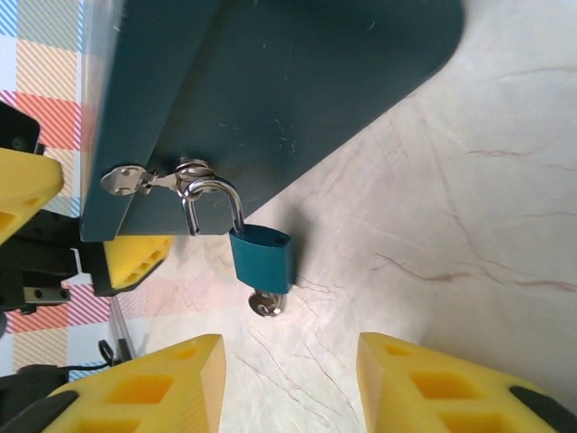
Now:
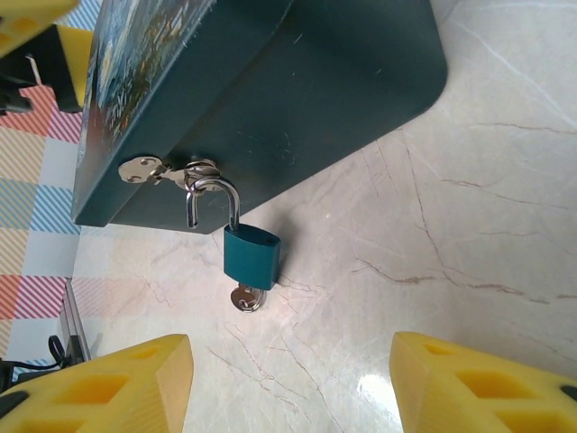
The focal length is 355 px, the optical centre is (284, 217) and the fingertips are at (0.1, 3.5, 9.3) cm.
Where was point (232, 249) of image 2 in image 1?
[240, 253]
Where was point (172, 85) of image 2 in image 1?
[125, 84]
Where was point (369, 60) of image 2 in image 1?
[357, 13]
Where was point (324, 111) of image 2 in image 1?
[314, 86]
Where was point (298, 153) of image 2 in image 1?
[297, 140]
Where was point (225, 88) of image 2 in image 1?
[189, 77]
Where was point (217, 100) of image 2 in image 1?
[184, 92]
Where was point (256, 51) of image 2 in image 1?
[207, 23]
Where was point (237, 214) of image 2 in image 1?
[240, 215]
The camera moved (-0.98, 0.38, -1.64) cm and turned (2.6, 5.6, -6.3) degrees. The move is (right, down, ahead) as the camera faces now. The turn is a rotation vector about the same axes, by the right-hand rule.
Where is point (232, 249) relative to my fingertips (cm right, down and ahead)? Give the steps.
In image 1: (240, 253)
Lens distortion: small
With the camera's turn undone = (240, 253) rotated by (-2.6, -5.6, 6.3) degrees = (199, 263)
Parallax in x = 199 - 232 = -33 px
Pixels from centre = 199 - 284 = -85 px
Depth = (focal length · move right - pixels from centre · move ahead) / parallax = (355 · (-0.98) - (-85) · (-1.64)) / (-33) = (-347.9 - 139.4) / (-33) = -487.3 / (-33) = 14.8 cm
Right of the camera = (x - centre x) · depth / focal length = (232 - 284) · 14.8 / 355 = -2.2 cm
Down from the camera = (y - centre y) · depth / focal length = (249 - 217) · 14.8 / 355 = 1.3 cm
Offset = (right, down, depth) - fingertips = (-2.2, 1.3, 14.8) - (0.1, 3.5, 9.3) = (-2.3, -2.2, 5.5) cm
Between the fingers? no
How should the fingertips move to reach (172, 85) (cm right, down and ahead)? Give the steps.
In image 1: (125, 84)
Lens distortion: small
With the camera's turn undone = (125, 84) rotated by (-2.6, -5.6, 6.3) degrees = (100, 77)
Parallax in x = 100 - 172 = -72 px
Pixels from centre = 100 - 284 = -184 px
Depth = (focal length · move right - pixels from centre · move ahead) / parallax = (355 · (-0.98) - (-184) · (-1.64)) / (-72) = (-347.9 - 301.76) / (-72) = -649.66 / (-72) = 9.0 cm
Right of the camera = (x - centre x) · depth / focal length = (172 - 284) · 9.0 / 355 = -2.8 cm
Down from the camera = (y - centre y) · depth / focal length = (85 - 217) · 9.0 / 355 = -3.3 cm
Offset = (right, down, depth) - fingertips = (-2.8, -3.3, 9.0) - (0.1, 3.5, 9.3) = (-2.9, -6.8, -0.3) cm
Between the fingers? no
